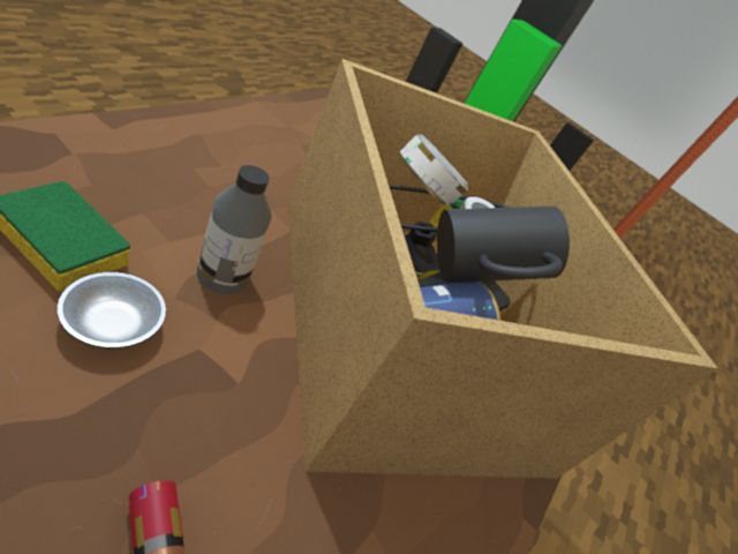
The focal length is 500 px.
The z-distance from the camera to the bowl at column 111, row 311 is 48.0 cm.
Measured in 3D, the distance from the sponge at column 61, row 233 to the mug at column 502, row 244 is 42.2 cm.
From the lens, the mug at column 502, row 244 is about 44.4 cm away.
Along the camera's viewing axis, the sponge at column 61, row 233 is 48.7 cm out.
Looking at the can at column 432, row 171 and point column 334, row 503, the camera sits closer to point column 334, row 503.
When point column 597, row 346 and point column 317, row 287 are compared by camera distance, the farther is point column 317, row 287.
Comparing point column 499, row 544 with point column 631, row 463, the nearer to the camera is point column 499, row 544.
